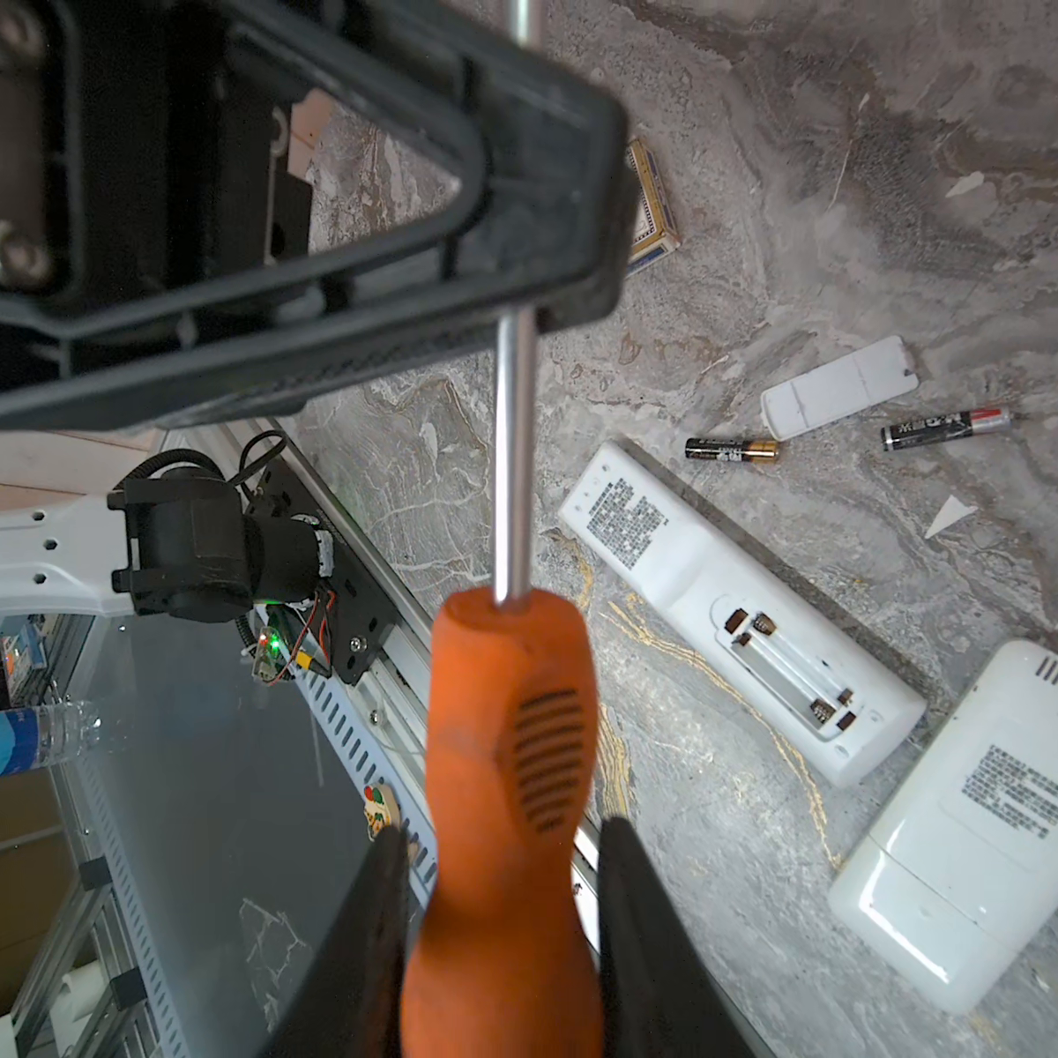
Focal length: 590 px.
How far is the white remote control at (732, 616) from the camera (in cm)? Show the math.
Actual size ≈ 4.7 cm
Opposite edges: (701, 654), (769, 573)
Size in the image = √((769 − 701)² + (654 − 573)²) = 106 px
Depth = focal length × actual size / size in the image = 590 × 4.7 / 106 = 26.2 cm
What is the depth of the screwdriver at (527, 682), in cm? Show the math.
Actual size ≈ 2.0 cm
Opposite edges: (431, 682), (595, 682)
Size in the image = 595 − 431 = 164 px
Depth = focal length × actual size / size in the image = 590 × 2.0 / 164 = 7.2 cm
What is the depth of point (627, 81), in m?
0.350
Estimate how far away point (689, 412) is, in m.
0.312
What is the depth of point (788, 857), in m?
0.269
